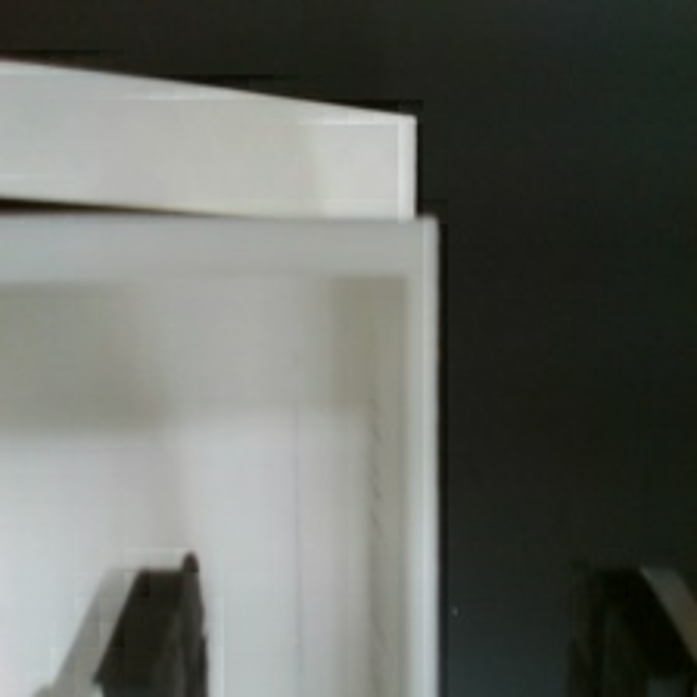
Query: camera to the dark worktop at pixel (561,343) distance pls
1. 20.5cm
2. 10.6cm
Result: 1
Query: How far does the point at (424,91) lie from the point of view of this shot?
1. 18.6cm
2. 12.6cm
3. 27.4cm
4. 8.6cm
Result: 1
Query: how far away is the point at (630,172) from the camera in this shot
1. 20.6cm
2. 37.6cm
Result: 1
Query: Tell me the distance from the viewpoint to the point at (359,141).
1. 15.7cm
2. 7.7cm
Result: 1
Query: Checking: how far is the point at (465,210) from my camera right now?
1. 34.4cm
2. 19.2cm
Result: 2
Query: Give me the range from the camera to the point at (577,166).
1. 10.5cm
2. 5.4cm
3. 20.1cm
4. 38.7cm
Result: 3
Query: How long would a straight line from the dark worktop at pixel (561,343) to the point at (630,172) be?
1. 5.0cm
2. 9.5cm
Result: 1
